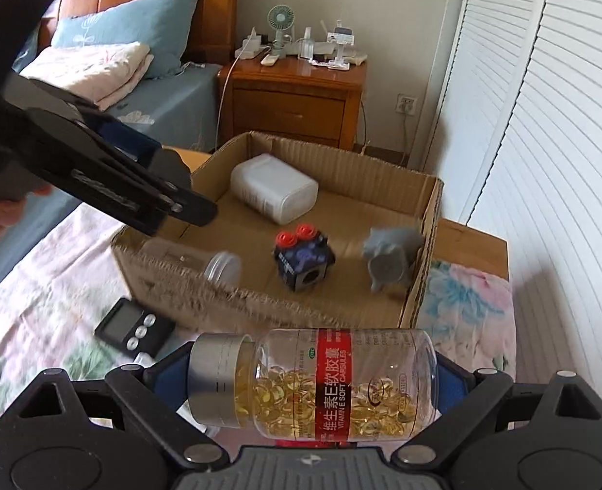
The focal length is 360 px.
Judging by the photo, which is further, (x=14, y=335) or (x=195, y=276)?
(x=14, y=335)

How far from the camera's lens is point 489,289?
0.365 meters

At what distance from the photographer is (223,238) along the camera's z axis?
1.264 feet

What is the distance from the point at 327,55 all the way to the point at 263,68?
0.278m

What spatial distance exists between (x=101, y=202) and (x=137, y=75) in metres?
1.097

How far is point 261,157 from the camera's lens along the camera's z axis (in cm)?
42.9

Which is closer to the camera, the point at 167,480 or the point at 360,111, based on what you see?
the point at 167,480

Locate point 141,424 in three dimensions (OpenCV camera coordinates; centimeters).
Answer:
(-3.3, 3.6, 6.2)

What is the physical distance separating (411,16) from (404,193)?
1175 mm

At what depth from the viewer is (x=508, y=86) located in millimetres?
665

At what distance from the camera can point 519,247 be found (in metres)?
0.541

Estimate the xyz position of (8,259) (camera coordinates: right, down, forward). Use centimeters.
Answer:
(-51.0, 1.6, 47.5)

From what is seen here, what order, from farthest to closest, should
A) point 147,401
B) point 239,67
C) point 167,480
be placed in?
point 239,67
point 147,401
point 167,480

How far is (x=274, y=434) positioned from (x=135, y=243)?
252 mm

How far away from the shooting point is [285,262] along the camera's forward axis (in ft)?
1.059

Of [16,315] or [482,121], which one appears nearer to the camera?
[16,315]

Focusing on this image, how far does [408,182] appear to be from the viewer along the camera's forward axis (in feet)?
1.360

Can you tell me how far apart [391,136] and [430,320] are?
1.378 m

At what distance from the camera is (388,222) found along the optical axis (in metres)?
0.426

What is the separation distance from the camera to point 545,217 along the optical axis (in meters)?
0.466

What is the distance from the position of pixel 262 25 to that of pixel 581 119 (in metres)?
1.285

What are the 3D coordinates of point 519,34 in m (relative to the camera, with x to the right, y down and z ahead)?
(0.474, -0.474, 0.590)

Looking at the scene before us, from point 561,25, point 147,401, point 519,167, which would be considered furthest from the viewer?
point 519,167
